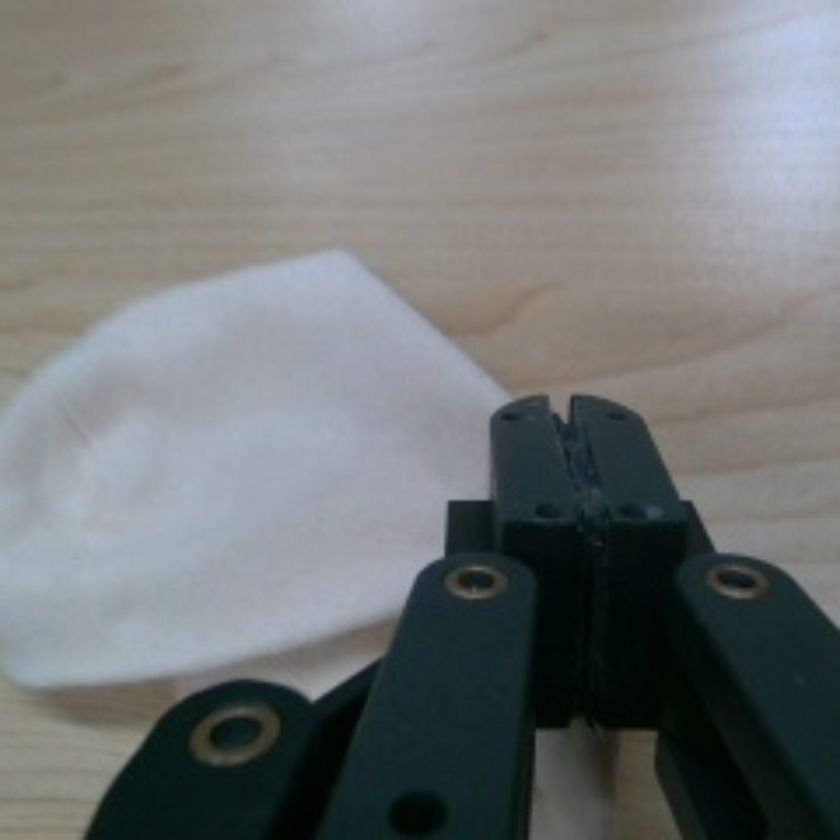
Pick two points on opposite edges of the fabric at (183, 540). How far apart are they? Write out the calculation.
Physical size ~ 8.8 cm
Edge pixels: (59, 685), (394, 295)
Apparent size = sqrt((394 - 59)**2 + (685 - 295)**2) = 514 px
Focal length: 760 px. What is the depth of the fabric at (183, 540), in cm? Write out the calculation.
Distance = focal length * physical size / apparent size = 760 * 8.8 / 514 = 13.0 cm
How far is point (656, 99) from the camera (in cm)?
18.5
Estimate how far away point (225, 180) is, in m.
0.202
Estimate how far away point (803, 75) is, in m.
0.180
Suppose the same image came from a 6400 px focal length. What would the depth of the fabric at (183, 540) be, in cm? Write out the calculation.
Distance = focal length * physical size / apparent size = 6400 * 8.8 / 514 = 109.6 cm
